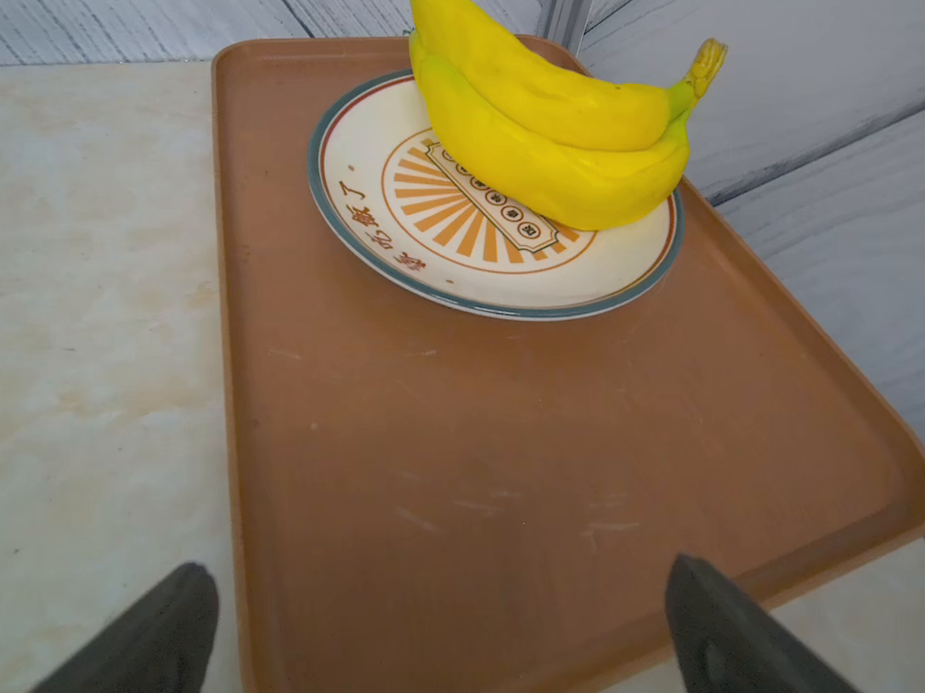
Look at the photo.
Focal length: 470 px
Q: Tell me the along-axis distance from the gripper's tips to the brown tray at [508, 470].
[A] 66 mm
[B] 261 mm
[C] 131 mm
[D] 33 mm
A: A
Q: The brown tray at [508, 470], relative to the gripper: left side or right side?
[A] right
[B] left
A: A
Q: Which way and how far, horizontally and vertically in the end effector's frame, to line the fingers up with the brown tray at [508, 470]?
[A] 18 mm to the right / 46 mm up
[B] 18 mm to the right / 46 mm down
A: B
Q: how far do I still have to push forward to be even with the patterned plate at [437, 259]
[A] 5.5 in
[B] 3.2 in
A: A
